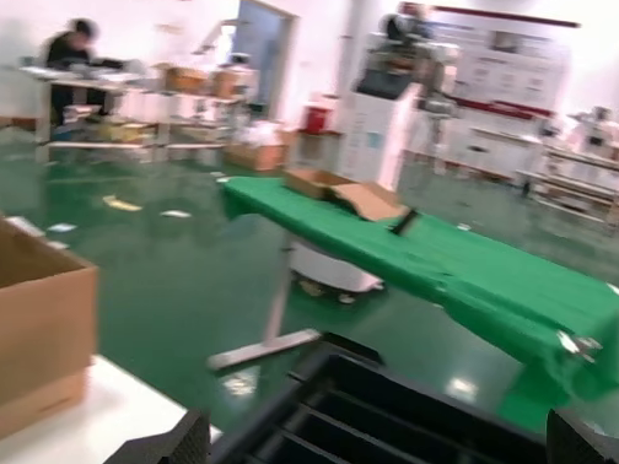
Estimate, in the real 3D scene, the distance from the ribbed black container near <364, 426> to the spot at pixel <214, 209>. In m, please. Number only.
3.36
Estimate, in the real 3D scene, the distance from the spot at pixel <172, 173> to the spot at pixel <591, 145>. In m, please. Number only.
4.58
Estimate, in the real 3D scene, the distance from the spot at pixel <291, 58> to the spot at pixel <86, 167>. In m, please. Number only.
3.70
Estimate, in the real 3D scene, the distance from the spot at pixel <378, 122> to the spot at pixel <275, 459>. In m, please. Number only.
2.17
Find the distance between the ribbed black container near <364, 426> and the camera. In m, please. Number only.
0.43
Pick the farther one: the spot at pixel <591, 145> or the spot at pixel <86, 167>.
spot at pixel <591, 145>
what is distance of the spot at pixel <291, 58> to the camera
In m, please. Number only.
6.82
